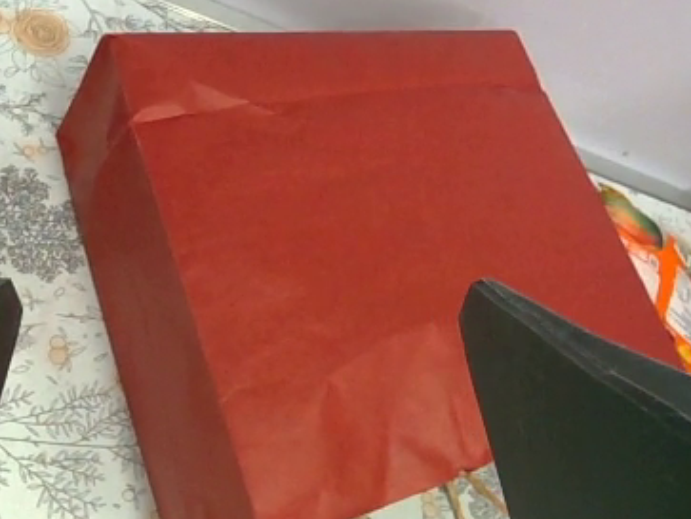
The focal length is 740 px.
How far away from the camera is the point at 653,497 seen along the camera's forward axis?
0.288 ft

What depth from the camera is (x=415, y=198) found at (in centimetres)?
41.5

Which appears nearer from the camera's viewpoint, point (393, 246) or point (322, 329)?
point (322, 329)

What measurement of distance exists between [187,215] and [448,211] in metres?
0.154

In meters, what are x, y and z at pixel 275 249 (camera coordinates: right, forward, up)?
(-0.035, 0.359, 0.005)

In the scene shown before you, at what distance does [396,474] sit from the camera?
1.175ft

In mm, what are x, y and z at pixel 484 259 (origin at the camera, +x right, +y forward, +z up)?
(76, 425, 1)

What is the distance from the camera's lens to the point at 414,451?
36.4 cm

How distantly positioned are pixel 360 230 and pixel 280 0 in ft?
0.898

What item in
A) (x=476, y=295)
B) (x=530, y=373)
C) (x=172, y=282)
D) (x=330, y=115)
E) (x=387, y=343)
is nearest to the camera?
(x=530, y=373)

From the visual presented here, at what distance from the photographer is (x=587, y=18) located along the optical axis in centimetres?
59.0

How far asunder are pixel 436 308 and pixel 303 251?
7.8 cm

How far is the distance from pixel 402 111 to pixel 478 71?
0.089 m

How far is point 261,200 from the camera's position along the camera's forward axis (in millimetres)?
366

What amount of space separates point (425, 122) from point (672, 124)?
0.376 meters

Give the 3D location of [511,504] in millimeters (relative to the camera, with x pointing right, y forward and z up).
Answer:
(28, 133, -41)

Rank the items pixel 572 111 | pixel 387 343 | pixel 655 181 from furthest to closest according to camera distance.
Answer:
pixel 655 181 → pixel 572 111 → pixel 387 343

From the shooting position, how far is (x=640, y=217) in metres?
0.693

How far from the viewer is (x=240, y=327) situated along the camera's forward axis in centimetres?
33.9

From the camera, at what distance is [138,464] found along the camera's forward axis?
0.408 meters

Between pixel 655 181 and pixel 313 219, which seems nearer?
pixel 313 219

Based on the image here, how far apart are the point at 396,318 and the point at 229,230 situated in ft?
0.313
